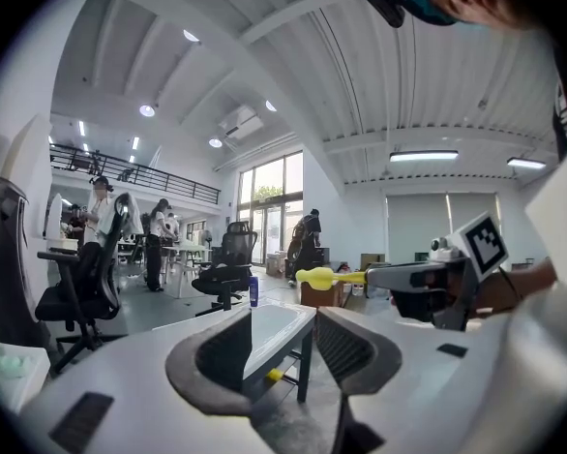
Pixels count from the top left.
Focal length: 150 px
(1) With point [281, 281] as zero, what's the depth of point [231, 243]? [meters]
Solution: -1.83 meters
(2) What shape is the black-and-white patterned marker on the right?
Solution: The marker is square.
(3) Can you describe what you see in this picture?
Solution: I see a large, bright white room with high ceilings, black office chairs, tables and several people in the background, with my gripper's jaws in front and a yellow-tipped tool beside another device on the right.
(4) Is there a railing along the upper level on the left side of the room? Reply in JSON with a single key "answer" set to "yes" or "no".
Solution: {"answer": "yes"}
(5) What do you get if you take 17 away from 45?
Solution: Taking 17 away from 45 leaves 28.
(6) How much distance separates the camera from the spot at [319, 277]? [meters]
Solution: 0.20 meters
